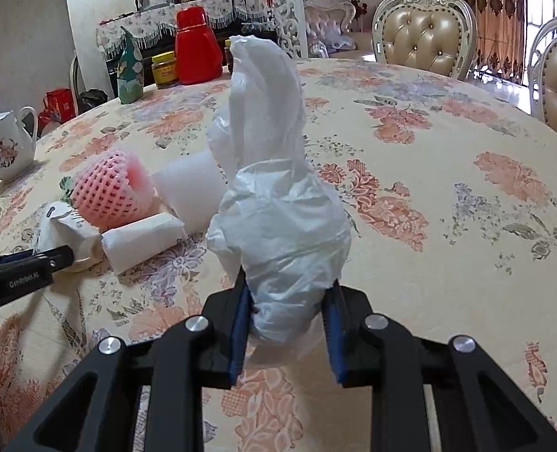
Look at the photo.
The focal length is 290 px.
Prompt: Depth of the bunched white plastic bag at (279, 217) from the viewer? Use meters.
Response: approx. 0.101 meters

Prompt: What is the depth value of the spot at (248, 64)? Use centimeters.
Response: approx. 10.6 centimeters

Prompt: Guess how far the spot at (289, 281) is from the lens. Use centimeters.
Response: approx. 9.9 centimeters

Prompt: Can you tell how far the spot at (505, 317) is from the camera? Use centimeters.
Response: approx. 14.5 centimeters

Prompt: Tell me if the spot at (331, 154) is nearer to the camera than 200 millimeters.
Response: no

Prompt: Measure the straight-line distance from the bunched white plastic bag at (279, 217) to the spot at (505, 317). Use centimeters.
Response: approx. 16.9 centimeters

